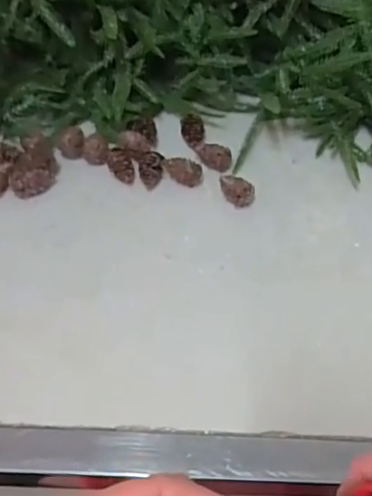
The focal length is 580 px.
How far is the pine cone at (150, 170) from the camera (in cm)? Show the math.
Edges: (151, 151), (149, 190)
True size ≈ 3.5 cm
Apparent size = √((151 − 149)² + (190 − 151)²) = 39 px
Distance from the camera = focal length × true size ÷ apparent size = 580 × 3.5 ÷ 39 = 52.1 cm
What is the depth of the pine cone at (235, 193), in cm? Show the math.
Edges: (221, 191), (255, 191)
True size ≈ 3.0 cm
Apparent size = 255 − 221 = 34 px
Distance from the camera = focal length × true size ÷ apparent size = 580 × 3.0 ÷ 34 = 51.2 cm
